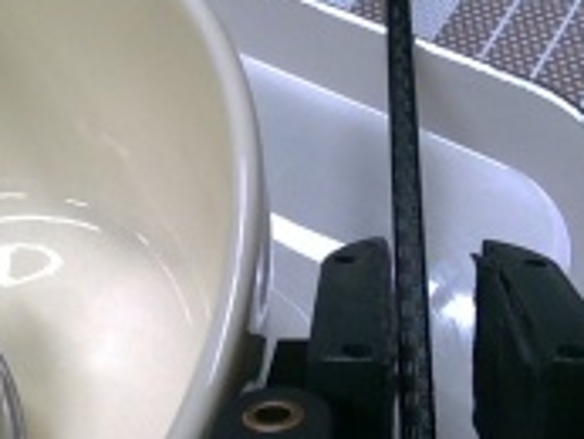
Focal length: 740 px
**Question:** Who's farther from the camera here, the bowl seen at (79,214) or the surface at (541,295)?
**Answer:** bowl seen at (79,214)

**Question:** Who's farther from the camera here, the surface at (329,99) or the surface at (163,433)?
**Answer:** surface at (329,99)

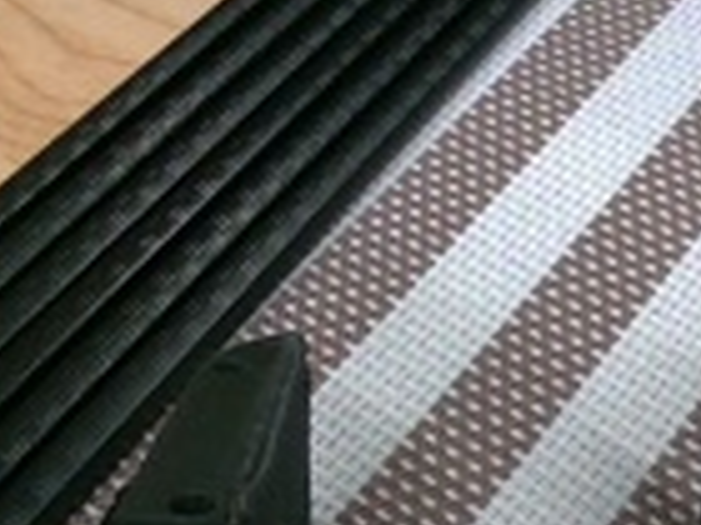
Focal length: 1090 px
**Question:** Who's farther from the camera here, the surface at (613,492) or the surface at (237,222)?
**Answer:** surface at (237,222)

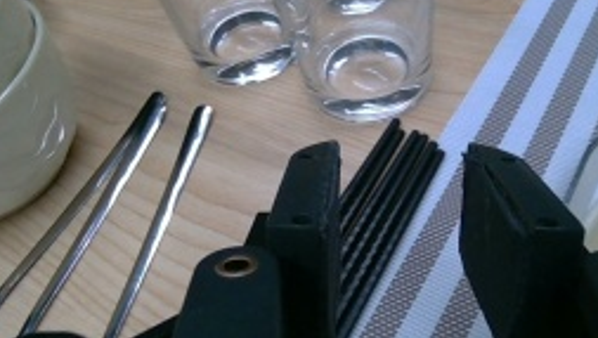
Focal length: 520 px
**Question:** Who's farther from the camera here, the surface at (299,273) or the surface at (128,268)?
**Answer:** surface at (128,268)

